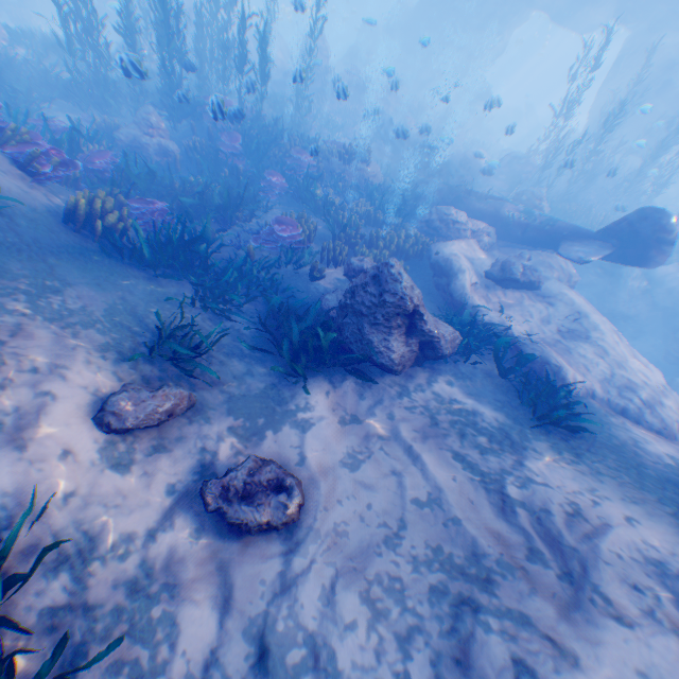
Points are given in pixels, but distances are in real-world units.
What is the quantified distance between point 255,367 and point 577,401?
6.29m

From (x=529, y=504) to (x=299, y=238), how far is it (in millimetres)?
8477

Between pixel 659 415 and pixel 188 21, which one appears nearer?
pixel 659 415

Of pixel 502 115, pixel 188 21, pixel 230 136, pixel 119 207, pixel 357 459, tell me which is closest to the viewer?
pixel 357 459

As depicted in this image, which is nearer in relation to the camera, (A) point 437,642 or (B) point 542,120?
(A) point 437,642

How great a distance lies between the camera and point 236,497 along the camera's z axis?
445cm

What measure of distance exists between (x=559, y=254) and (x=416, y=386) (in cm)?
699

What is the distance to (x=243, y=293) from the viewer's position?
8312 mm

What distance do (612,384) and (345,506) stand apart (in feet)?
24.3

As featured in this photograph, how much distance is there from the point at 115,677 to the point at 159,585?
2.41 ft

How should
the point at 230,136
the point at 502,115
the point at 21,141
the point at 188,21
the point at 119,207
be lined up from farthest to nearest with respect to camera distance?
the point at 502,115 > the point at 188,21 > the point at 230,136 > the point at 119,207 > the point at 21,141

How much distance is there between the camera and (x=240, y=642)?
3.50 m

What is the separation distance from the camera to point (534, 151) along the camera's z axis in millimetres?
21359

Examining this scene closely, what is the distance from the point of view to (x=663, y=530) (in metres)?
4.27

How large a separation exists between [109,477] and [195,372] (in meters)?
2.21

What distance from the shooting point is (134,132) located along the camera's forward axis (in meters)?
12.2

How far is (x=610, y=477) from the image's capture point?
16.8 feet

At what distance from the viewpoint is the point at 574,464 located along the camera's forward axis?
17.5 feet

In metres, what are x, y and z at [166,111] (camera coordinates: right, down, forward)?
(-7.26, -9.53, 14.22)

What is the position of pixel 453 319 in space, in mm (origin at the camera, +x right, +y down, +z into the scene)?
(2932, -505, 8727)

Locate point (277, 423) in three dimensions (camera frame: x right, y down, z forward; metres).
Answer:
(-1.07, 1.45, 5.84)

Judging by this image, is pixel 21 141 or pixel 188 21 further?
pixel 188 21

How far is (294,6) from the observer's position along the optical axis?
38.6 ft
